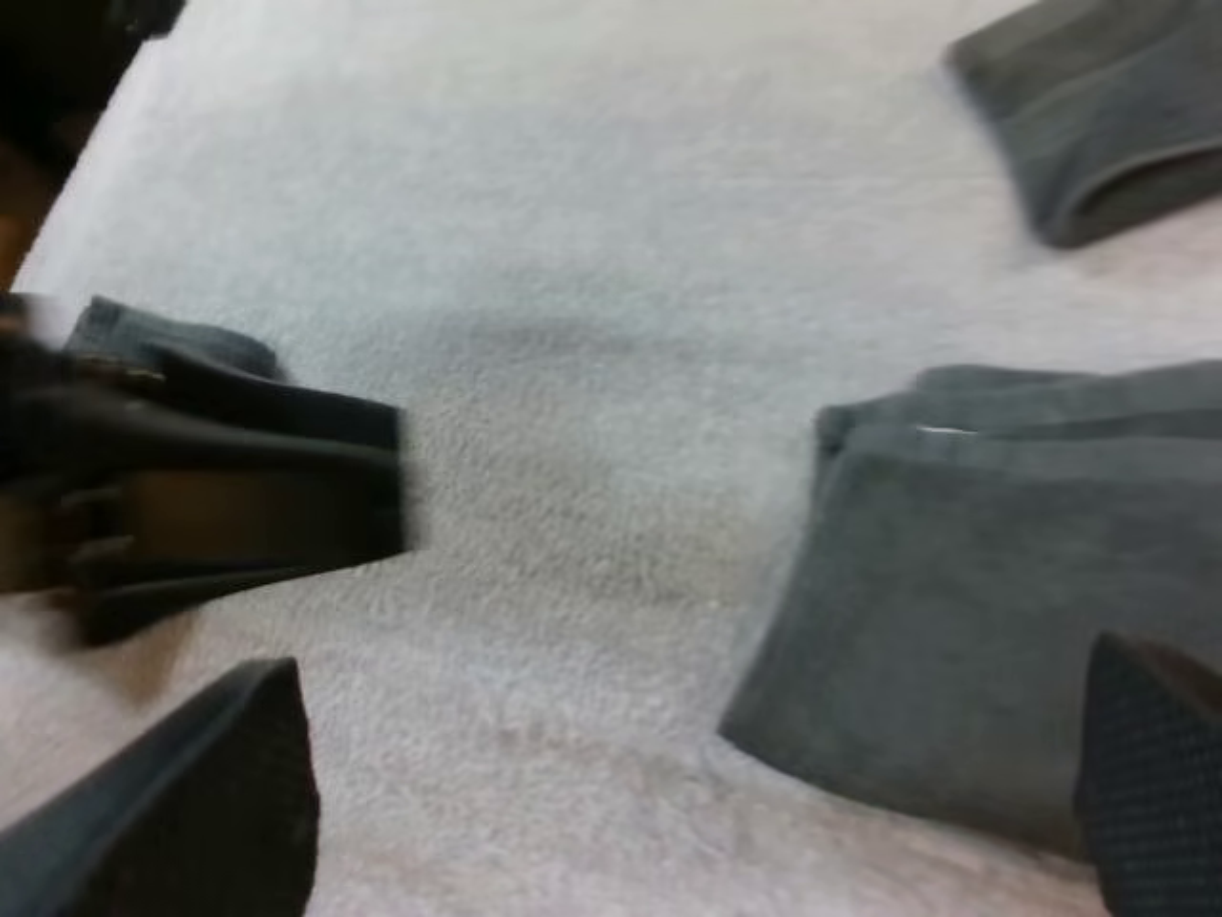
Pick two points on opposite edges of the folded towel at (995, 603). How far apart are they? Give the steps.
True size: about 15.7 cm
Edge pixels: (936, 820), (1058, 374)
Apparent size = sqrt((1058 - 936)^2 + (820 - 374)^2) = 462 px
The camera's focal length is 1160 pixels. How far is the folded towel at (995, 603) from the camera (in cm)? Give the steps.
Distance = focal length * true size / apparent size = 1160 * 15.7 / 462 = 39.4 cm
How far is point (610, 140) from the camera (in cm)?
53.4
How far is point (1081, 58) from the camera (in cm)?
43.6
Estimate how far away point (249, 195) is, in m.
0.634
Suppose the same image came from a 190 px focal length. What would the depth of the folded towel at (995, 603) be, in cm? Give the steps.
Distance = focal length * true size / apparent size = 190 * 15.7 / 462 = 6.5 cm
